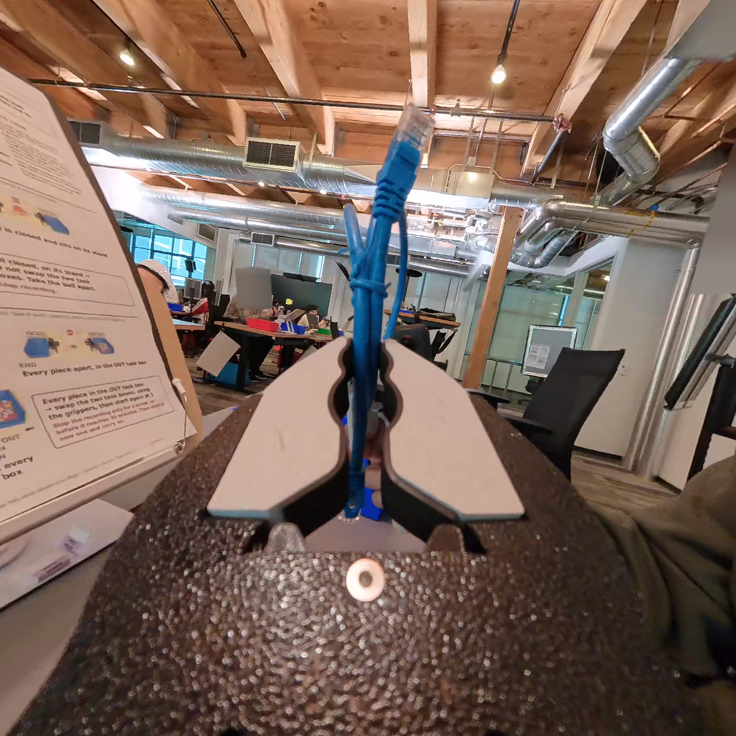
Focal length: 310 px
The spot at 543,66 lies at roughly 266.1 centimetres from the camera.
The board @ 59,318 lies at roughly 28.0 centimetres from the camera.
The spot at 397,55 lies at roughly 282.5 centimetres from the camera.
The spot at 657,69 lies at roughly 176.9 centimetres from the camera.
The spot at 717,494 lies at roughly 29.8 centimetres from the camera.
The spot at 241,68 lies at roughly 333.3 centimetres from the camera.
